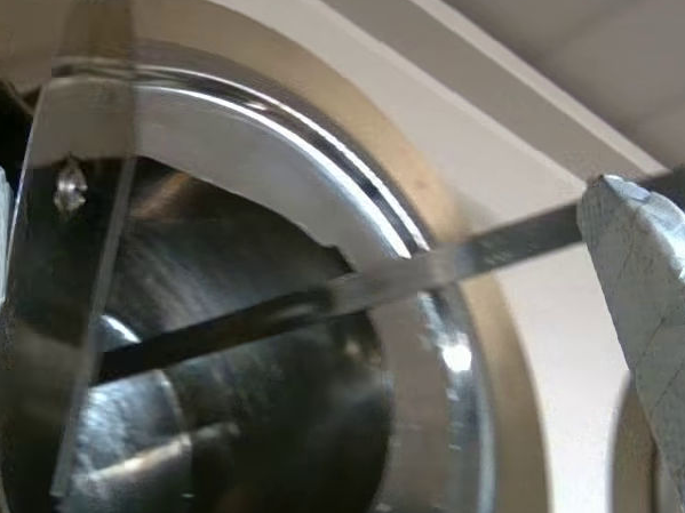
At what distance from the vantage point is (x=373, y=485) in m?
0.255

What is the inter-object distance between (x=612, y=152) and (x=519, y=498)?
0.641 feet

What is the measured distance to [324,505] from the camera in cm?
24.1

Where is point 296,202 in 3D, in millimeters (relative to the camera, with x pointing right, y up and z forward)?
(-18, 20, 274)

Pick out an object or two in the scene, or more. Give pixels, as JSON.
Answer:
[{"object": "tilted stainless lid", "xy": [64, 278]}]

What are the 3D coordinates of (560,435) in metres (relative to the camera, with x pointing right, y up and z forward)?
(0.093, -0.078, 0.341)

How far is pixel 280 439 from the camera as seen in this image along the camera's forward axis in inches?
9.37

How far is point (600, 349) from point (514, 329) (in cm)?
6.7

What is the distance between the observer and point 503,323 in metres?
0.337

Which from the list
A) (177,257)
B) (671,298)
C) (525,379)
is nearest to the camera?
(671,298)

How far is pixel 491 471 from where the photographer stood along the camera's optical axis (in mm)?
295

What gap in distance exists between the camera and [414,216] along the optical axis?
0.993 ft

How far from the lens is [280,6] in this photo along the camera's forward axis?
0.314 m

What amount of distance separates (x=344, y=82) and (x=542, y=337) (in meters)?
0.149

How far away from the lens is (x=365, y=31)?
34.4 cm

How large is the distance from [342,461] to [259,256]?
0.074m

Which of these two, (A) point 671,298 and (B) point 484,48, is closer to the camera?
(A) point 671,298

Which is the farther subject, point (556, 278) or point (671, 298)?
point (556, 278)
